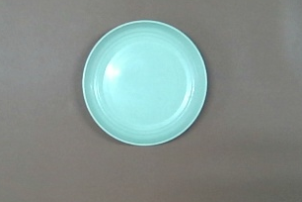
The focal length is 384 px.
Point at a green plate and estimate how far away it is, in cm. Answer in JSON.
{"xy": [93, 101], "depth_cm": 62.6}
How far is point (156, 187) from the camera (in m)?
0.65
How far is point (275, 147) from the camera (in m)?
0.64
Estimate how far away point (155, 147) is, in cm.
64.5
